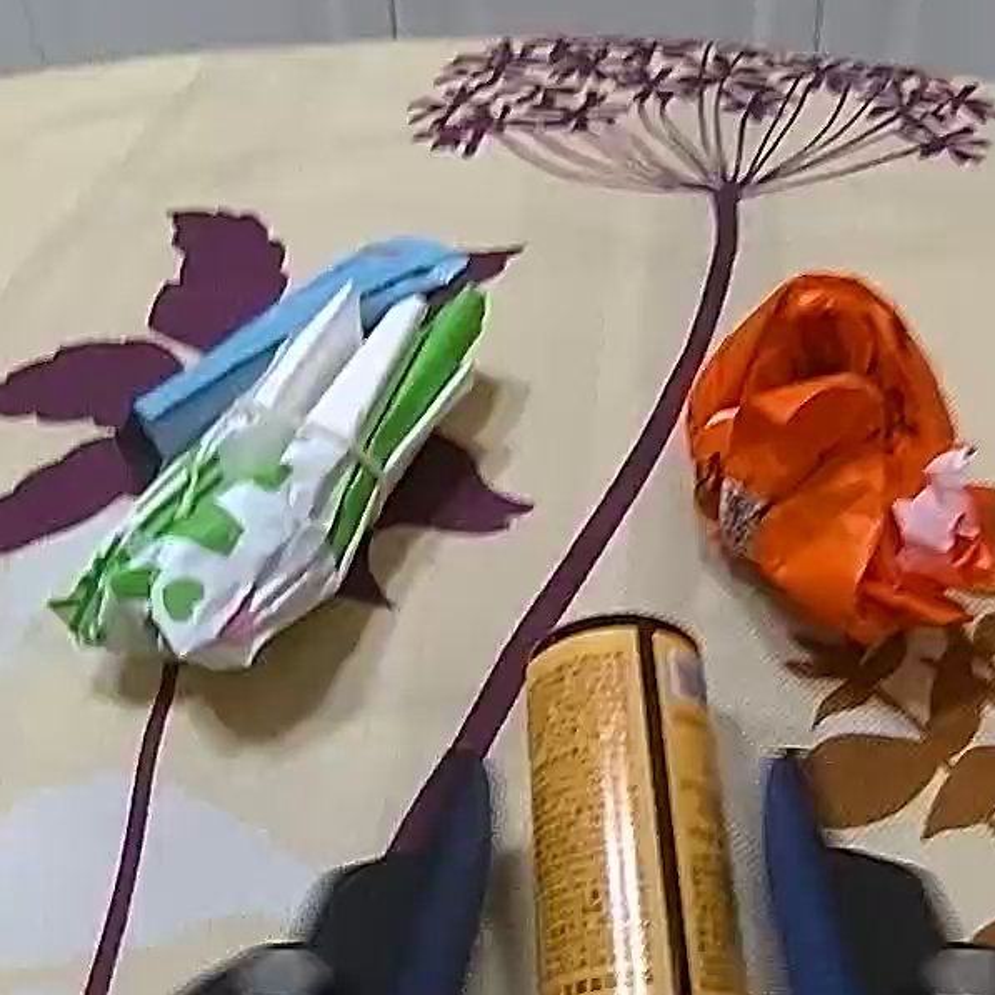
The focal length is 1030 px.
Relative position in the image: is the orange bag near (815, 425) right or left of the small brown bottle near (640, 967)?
Right
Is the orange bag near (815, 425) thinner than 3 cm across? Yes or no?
No
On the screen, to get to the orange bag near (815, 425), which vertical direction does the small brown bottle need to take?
Up
